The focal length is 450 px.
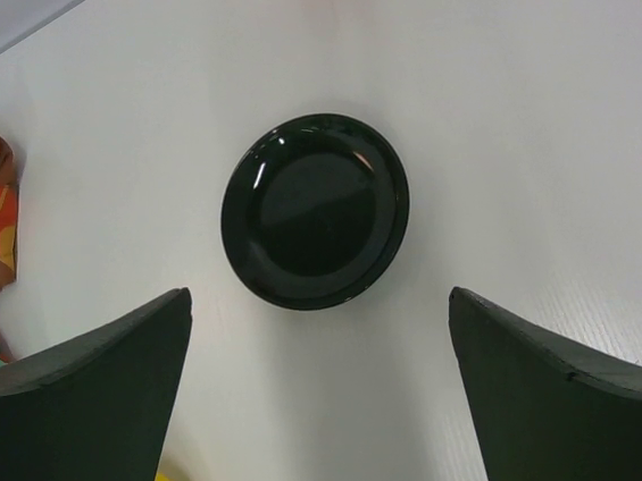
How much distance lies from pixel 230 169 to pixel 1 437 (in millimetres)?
338

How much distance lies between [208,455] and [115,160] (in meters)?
0.290

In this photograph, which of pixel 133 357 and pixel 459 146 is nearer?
pixel 133 357

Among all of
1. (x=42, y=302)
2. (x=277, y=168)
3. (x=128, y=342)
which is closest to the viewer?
(x=128, y=342)

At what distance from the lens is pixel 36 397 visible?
70 mm

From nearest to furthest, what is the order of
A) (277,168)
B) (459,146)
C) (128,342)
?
1. (128,342)
2. (459,146)
3. (277,168)

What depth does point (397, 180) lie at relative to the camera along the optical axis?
0.314 metres

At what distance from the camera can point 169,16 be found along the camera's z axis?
0.451 meters

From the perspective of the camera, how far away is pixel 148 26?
1.506 ft

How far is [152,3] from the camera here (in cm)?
46.4

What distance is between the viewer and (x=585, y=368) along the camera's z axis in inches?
3.15

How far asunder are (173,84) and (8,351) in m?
0.314

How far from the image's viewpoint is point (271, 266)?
343 millimetres

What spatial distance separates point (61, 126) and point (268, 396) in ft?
1.215

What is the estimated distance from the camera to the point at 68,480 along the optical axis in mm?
78

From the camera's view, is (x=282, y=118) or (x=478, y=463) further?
(x=282, y=118)

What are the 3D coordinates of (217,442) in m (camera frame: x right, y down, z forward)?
(-0.080, 0.157, 0.339)

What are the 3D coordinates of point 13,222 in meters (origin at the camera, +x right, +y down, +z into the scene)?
(-0.331, -0.019, 0.473)

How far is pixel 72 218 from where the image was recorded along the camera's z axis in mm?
446

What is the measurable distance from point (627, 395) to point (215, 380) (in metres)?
0.327

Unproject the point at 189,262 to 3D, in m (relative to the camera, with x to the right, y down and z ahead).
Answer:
(-0.113, 0.019, 0.382)

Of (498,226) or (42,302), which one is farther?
(42,302)

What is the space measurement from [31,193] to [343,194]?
1.173 feet
